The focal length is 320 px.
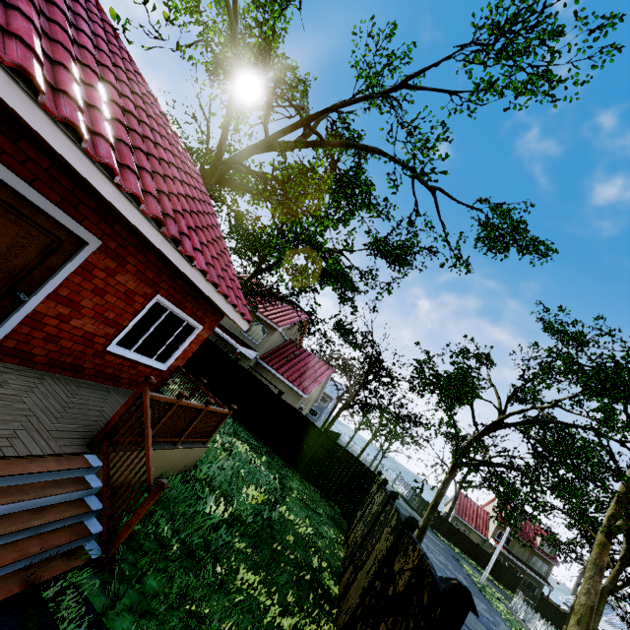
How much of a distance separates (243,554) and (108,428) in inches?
140

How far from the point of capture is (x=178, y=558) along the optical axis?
480 centimetres

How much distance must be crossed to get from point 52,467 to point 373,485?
12515 millimetres

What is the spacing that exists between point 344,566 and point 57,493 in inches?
320

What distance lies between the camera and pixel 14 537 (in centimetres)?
305

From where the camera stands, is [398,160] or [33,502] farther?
[398,160]

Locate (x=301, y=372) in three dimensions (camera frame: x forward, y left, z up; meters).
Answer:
(27.02, 1.14, -4.94)

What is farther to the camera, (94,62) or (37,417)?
(94,62)

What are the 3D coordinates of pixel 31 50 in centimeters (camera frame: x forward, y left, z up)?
(303, 272, 254)

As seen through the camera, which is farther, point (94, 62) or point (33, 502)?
point (94, 62)

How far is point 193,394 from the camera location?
795 cm

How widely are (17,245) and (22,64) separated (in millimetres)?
2240

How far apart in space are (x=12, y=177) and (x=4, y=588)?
13.6ft

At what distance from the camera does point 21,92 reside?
288 centimetres

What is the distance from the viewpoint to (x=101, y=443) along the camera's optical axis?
4562mm

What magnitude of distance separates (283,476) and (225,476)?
4340mm

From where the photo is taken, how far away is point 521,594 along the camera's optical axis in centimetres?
3747

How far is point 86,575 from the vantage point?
3404mm

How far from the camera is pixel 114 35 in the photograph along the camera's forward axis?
7062mm

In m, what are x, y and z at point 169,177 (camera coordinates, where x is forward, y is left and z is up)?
(6.33, 2.92, 2.76)

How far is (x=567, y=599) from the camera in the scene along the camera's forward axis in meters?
51.0

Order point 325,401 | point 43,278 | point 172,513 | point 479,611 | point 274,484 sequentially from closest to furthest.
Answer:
point 43,278 → point 172,513 → point 274,484 → point 479,611 → point 325,401

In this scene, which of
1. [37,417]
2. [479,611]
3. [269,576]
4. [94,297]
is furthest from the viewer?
[479,611]
